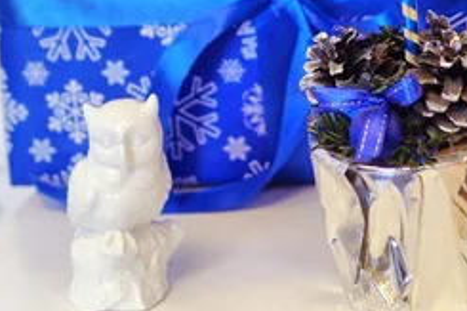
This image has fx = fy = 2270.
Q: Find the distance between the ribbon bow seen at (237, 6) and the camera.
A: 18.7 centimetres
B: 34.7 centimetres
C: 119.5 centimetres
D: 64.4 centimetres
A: C
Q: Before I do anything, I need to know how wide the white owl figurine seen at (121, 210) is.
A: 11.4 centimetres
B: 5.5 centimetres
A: B
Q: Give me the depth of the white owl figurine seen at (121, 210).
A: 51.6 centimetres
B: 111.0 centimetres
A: B
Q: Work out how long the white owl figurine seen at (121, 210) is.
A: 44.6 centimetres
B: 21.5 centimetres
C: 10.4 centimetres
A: C
